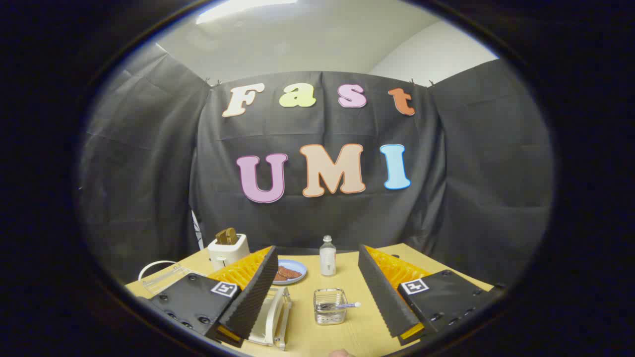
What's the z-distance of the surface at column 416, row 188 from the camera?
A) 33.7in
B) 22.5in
A
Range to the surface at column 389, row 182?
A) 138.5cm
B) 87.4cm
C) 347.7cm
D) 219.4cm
B
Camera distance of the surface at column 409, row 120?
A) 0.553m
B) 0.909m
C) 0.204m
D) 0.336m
B
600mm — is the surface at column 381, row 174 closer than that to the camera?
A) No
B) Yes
A
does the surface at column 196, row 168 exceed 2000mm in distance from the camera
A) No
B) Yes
A
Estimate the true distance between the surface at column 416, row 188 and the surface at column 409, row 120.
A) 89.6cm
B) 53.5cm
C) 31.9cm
B
